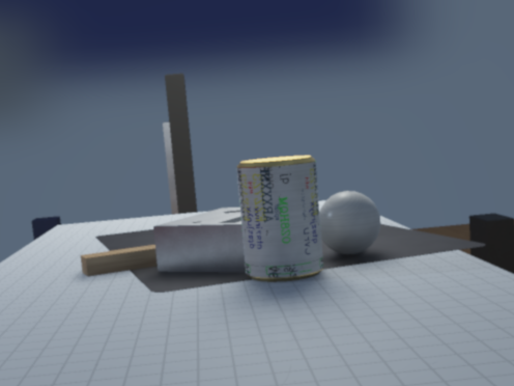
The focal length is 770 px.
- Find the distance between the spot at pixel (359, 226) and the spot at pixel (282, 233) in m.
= 0.121
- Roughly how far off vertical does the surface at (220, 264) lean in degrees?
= 0
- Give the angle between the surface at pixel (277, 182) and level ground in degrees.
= 90
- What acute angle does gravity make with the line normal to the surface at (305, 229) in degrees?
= 90
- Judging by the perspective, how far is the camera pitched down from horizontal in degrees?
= 5
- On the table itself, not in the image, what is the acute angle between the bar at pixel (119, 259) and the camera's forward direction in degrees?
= 66
